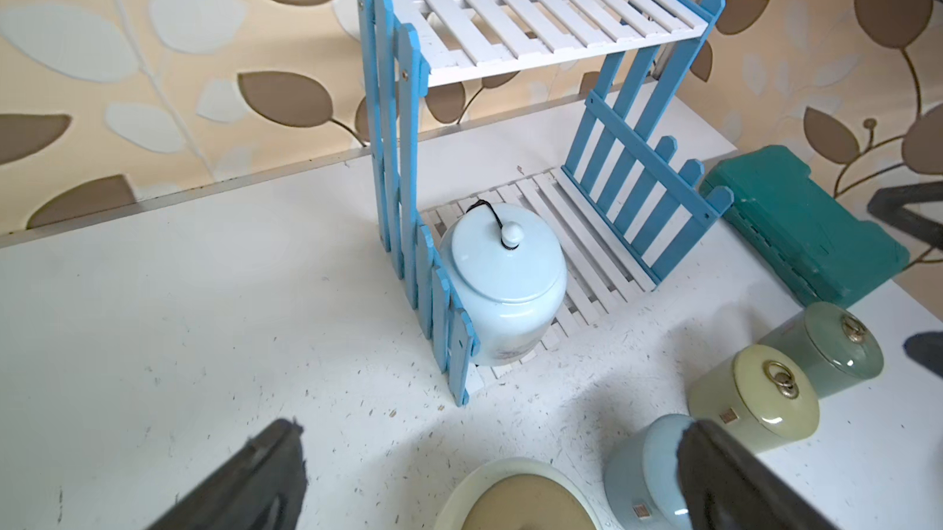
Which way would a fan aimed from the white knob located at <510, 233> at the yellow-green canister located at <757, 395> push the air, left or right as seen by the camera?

right

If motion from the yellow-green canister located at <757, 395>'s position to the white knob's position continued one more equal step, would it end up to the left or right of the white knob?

left

